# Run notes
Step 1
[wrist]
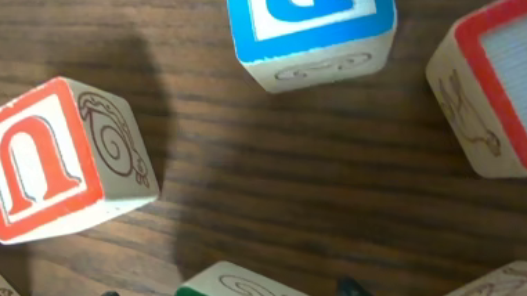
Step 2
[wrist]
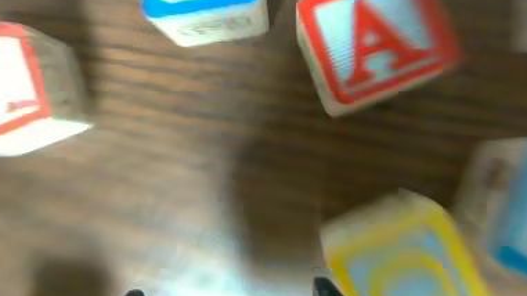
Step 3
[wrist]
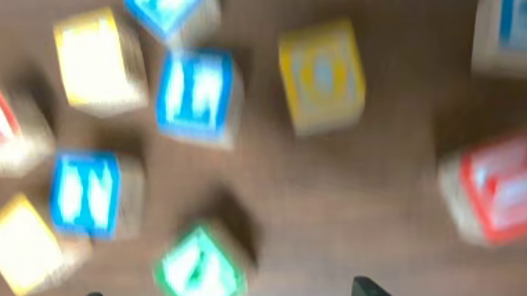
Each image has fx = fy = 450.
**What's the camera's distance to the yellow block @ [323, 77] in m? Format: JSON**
{"answer_m": 0.182}

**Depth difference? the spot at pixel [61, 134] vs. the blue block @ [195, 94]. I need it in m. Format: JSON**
{"answer_m": 0.038}

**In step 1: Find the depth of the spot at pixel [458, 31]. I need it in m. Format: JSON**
{"answer_m": 0.081}

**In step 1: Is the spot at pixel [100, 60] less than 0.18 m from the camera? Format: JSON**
{"answer": true}

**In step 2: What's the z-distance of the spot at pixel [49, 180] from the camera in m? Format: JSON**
{"answer_m": 0.149}

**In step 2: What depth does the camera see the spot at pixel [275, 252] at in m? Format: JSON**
{"answer_m": 0.142}

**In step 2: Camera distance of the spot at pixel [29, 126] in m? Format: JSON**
{"answer_m": 0.119}

